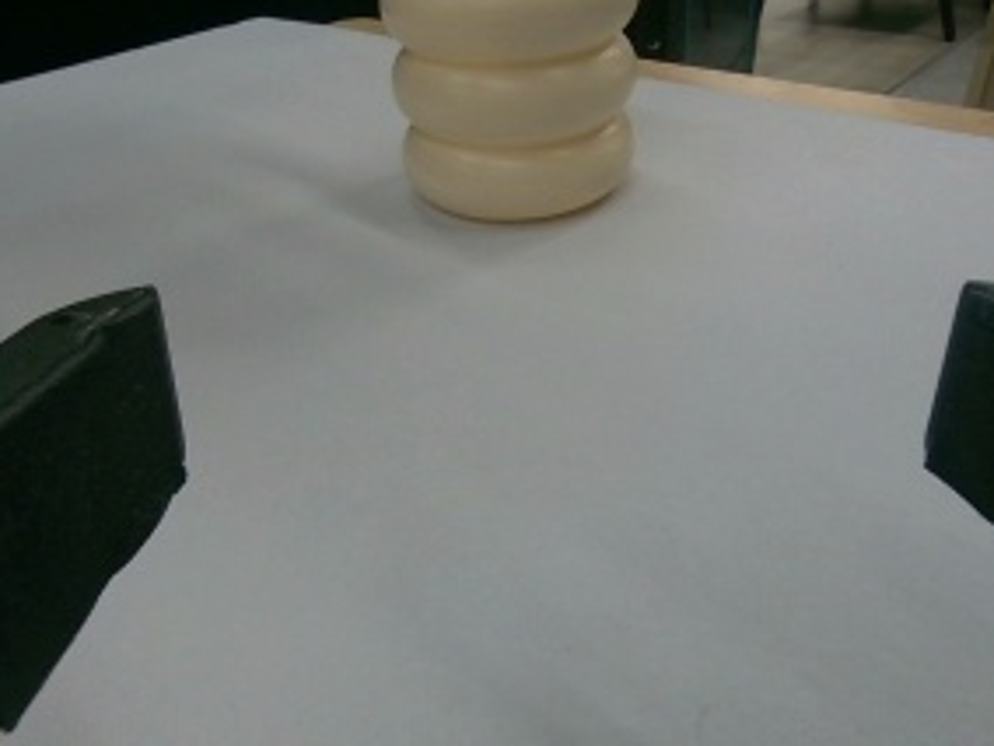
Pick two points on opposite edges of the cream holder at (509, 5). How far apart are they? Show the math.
Physical size ≈ 9.5 cm
Edge pixels: (393, 77), (631, 77)
Size in pixels = 631 − 393 = 238 px
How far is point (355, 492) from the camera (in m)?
0.199
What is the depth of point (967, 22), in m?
3.075
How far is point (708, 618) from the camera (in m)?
0.161
